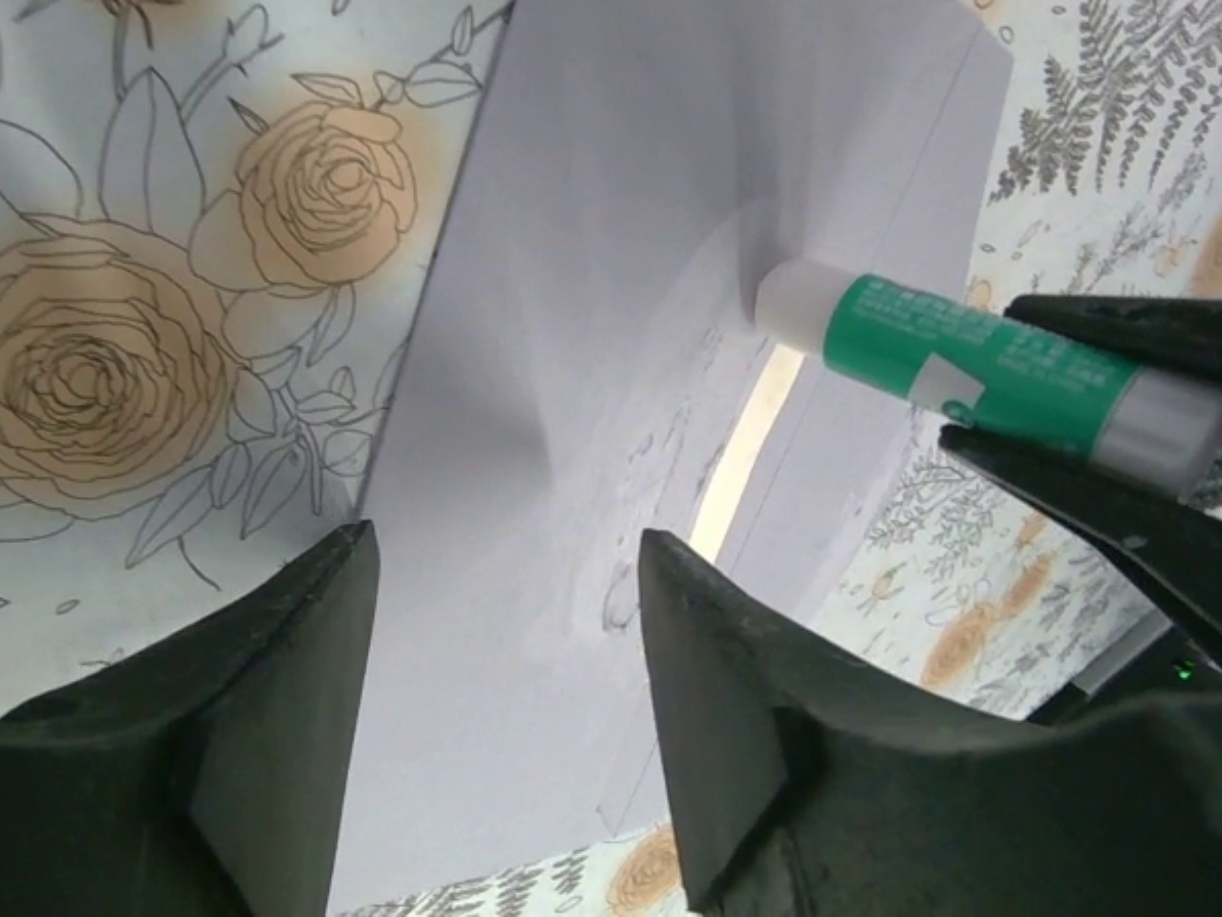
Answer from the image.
Question: Compute the real length of the green-and-white glue stick at pixel (x=1026, y=385).
[A] 13.1 cm
[B] 7.8 cm
Answer: B

Question: Set the gripper width for the green-and-white glue stick at pixel (x=1026, y=385): how wide is it (cm)?
Answer: 1.8 cm.

Question: How far does the green-and-white glue stick at pixel (x=1026, y=385) sit from the envelope at pixel (x=737, y=119)?
[A] 3.9 cm
[B] 2.3 cm
[C] 6.7 cm
[D] 11.3 cm
Answer: C

